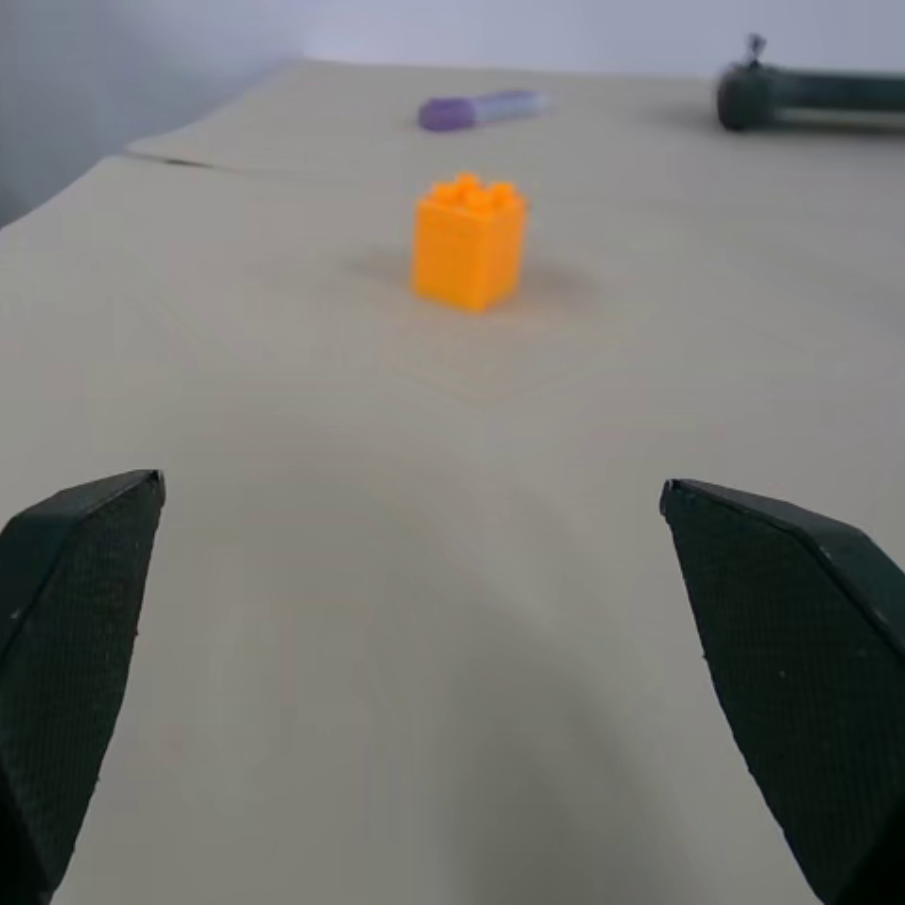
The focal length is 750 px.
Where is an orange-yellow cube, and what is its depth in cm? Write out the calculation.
Location: (470, 221)
Edge pixels: (461, 306), (474, 177)
Apparent size = √((474 − 461)² + (306 − 177)²) = 130 px
Physical size ≈ 4.9 cm
Depth = focal length × physical size / apparent size = 750 × 4.9 / 130 = 28.3 cm
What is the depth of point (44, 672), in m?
0.065
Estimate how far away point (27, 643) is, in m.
0.062
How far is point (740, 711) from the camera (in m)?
0.081
